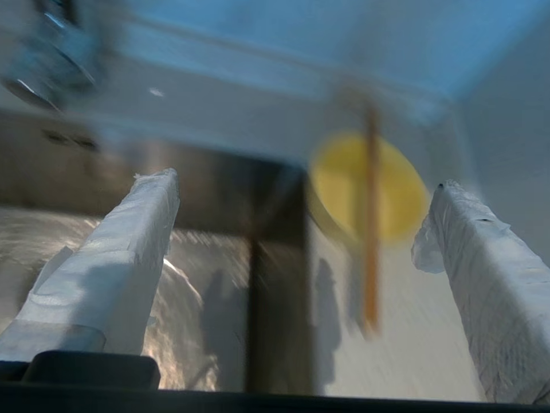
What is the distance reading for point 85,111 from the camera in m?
0.375

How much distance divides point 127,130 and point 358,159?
25.0 cm

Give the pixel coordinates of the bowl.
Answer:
(400,195)

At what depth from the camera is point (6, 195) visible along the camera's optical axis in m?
0.472

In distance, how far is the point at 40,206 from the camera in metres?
0.497

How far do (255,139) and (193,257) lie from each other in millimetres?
225

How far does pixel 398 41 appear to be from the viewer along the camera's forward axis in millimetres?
412

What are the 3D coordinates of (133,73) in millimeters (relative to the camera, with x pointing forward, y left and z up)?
(408, 158, 148)

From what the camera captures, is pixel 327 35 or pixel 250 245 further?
pixel 250 245

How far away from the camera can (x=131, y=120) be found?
0.388m

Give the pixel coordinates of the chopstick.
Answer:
(372,229)

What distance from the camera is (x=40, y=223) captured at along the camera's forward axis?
1.682ft

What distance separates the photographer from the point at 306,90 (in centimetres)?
45.9

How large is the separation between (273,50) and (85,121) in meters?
0.216

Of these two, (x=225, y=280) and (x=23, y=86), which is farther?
(x=225, y=280)

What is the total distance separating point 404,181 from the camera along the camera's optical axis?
419 mm

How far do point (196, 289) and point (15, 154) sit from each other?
283 mm

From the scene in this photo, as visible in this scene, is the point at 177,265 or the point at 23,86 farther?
the point at 177,265

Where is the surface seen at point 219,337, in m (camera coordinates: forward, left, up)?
(0.511, 0.077, -0.182)
